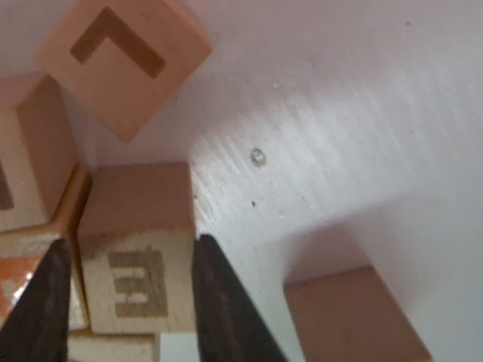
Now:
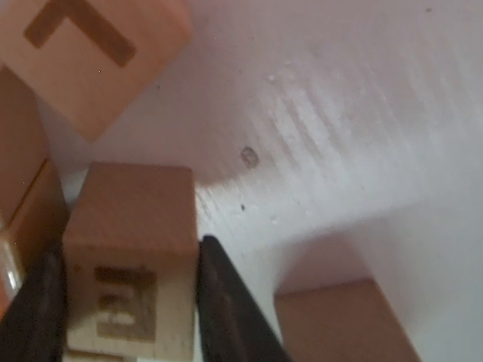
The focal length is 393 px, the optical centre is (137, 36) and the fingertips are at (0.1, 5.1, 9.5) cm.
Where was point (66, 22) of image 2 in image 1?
[106, 41]
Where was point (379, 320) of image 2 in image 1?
[379, 301]
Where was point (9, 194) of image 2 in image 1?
[51, 193]
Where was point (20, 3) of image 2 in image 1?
[67, 26]
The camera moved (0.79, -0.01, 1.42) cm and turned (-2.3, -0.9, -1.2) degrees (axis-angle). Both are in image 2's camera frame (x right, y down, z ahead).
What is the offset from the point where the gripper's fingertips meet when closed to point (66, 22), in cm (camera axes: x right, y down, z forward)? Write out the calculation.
In image 1: (106, 41)
Lens distortion: small
Corrected for the turn = (106, 41) rotated by (2.3, 0.9, 1.2) degrees = (112, 25)
Parallax in x = 112 - 66 = 46 px
Pixels from centre = 112 - 137 = -25 px
Depth = (focal length · move right - pixels from centre · move ahead) / parallax = (393 · 0.79 - (-25) · 1.42) / 46 = (310.47 - (-35.5)) / 46 = 345.97 / 46 = 7.5 cm
Right of the camera = (x - centre x) · depth / focal length = (66 - 137) · 7.5 / 393 = -1.4 cm
Down from the camera = (y - centre y) · depth / focal length = (22 - 36) · 7.5 / 393 = -0.3 cm
Offset = (right, down, depth) - fingertips = (-1.4, -0.3, 7.5) - (0.1, 5.1, 9.5) = (-1.5, -5.4, -2.0) cm
Between the fingers? no
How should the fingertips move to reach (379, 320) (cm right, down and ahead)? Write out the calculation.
In image 1: (379, 301)
Lens distortion: small
Corrected for the turn = (379, 301) rotated by (2.3, 0.9, 1.2) degrees = (376, 286)
Parallax in y = 286 - 320 = -34 px
Pixels from centre = 286 - 36 = 250 px
Depth = (focal length · move down - pixels from centre · move ahead) / parallax = (393 · (-0.01) - 250 · 1.42) / (-34) = (-3.93 - 355) / (-34) = -358.93 / (-34) = 10.6 cm
Right of the camera ≈ 6.6 cm
Down from the camera ≈ 7.2 cm
Offset = (right, down, depth) - fingertips = (6.6, 7.2, 10.6) - (0.1, 5.1, 9.5) = (6.5, 2.1, 1.1) cm
Between the fingers? no
